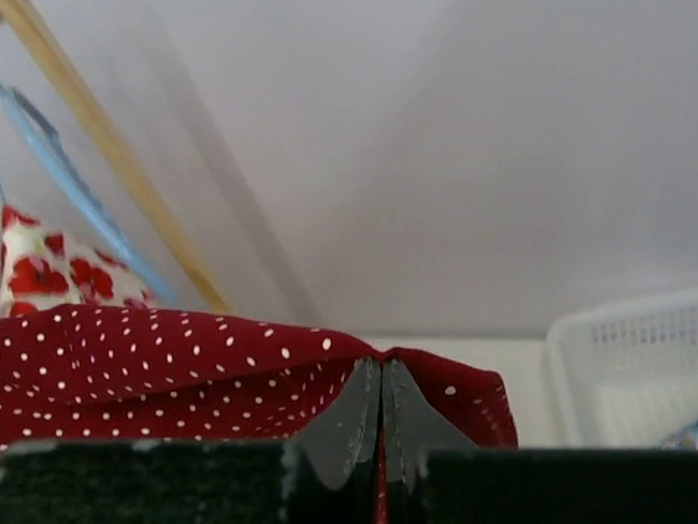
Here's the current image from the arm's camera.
the spot at pixel (77,103) distance to camera: 50.2cm
depth reading for the spot at pixel (517,185): 59.0cm
the spot at pixel (168,157) depth estimate: 71.5cm
the spot at pixel (398,257) camera range: 71.4cm
the spot at pixel (440,21) rearward offset from the spot at pixel (391,326): 37.1cm
